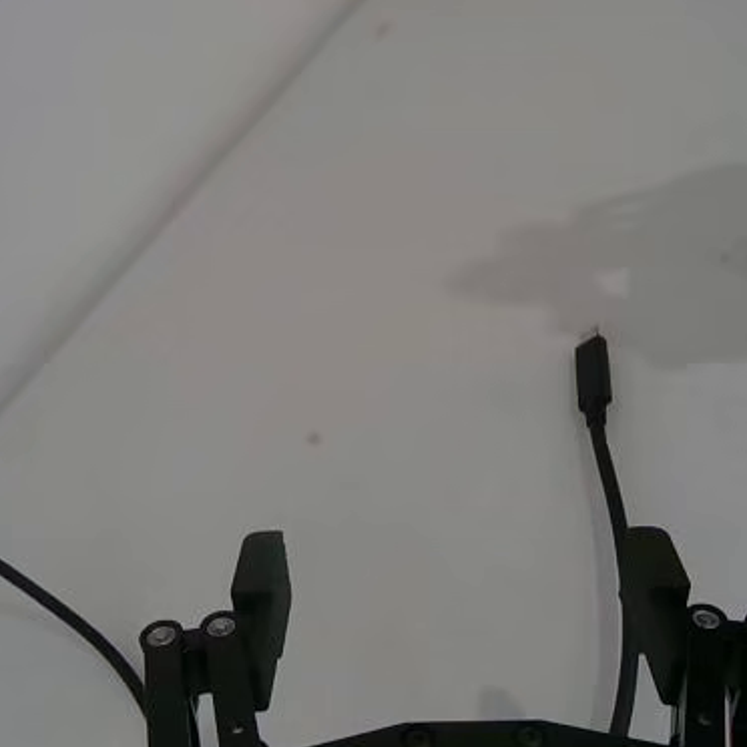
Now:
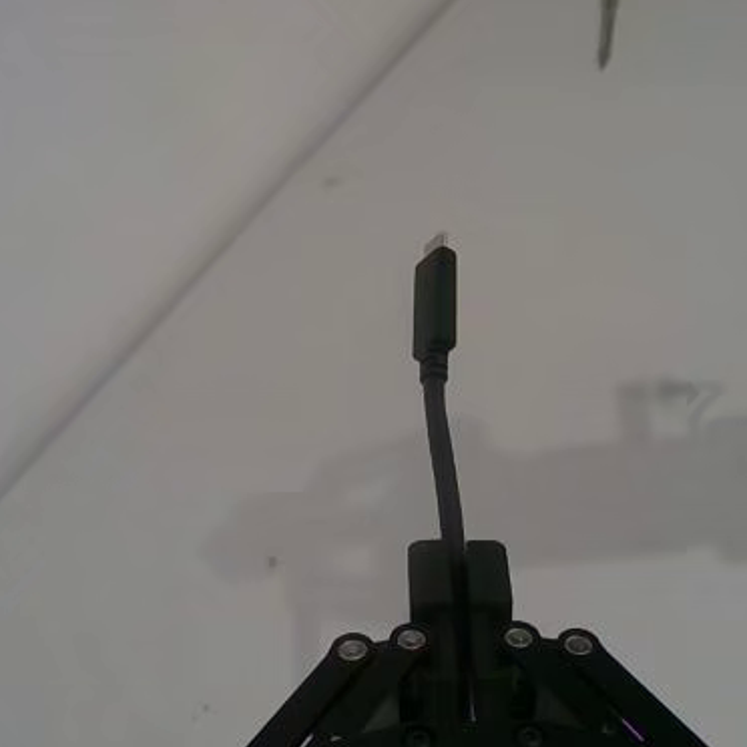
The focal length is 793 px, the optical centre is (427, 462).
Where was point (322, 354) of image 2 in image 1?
[372, 214]
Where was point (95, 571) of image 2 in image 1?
[131, 441]
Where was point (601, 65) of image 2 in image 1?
out of view
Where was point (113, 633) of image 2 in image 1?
[150, 505]
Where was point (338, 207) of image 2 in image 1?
[392, 55]
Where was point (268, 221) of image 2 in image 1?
[315, 71]
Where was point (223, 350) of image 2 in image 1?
[266, 211]
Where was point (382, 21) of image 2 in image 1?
out of view
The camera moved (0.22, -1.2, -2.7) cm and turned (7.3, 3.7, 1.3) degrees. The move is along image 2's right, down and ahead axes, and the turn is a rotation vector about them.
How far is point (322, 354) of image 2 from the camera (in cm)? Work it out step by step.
In image 1: (372, 214)
Lens distortion: small
Corrected for the turn = (372, 214) rotated by (-7.3, -3.7, -1.3) degrees = (318, 322)
Parallax in y = 322 − 354 = -32 px
Pixels from centre = 322 − 462 = -140 px
Depth = (focal length × move down − pixels from centre × move ahead) ÷ parallax = (793 × (-1.2) − (-140) × (-2.7)) ÷ (-32) = (-951.6 − 378) ÷ (-32) = -1329.6 ÷ (-32) = 41.5 cm
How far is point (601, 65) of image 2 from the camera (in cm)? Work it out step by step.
In image 1: out of view, so can't triangulate
Depth ≈ 57.5 cm
